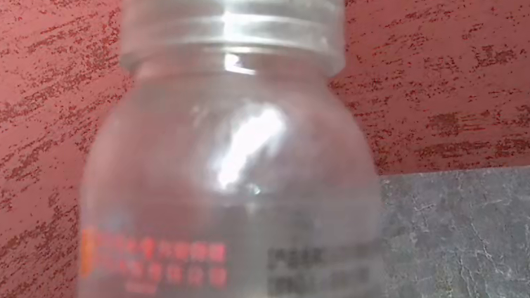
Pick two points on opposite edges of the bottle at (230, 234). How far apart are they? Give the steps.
True size ≈ 4.4 cm
Opposite edges: (81, 234), (379, 234)
Size in pixels = 379 - 81 = 298 px
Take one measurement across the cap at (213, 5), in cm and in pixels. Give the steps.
True size ≈ 3.5 cm
Opposite edges: (122, 3), (343, 9)
Size in pixels = √((343 - 122)² + (9 - 3)²) = 221 px
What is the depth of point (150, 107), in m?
0.070
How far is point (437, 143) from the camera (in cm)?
65.3
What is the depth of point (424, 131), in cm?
65.7
